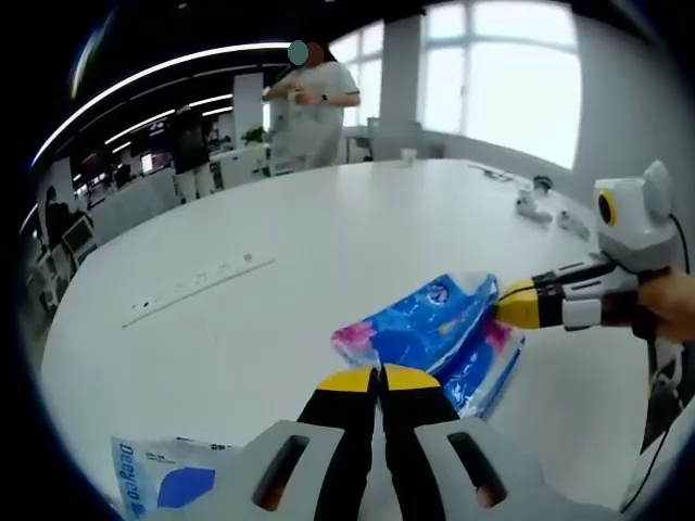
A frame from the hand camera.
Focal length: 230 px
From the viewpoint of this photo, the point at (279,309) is 25 centimetres away.
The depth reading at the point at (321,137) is 106 centimetres.
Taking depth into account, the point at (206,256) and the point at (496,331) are 44 centimetres apart.
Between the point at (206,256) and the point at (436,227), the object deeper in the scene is the point at (436,227).
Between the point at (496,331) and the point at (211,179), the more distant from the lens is the point at (211,179).
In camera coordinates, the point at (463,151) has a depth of 195 centimetres.
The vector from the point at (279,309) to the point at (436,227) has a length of 33 centimetres.
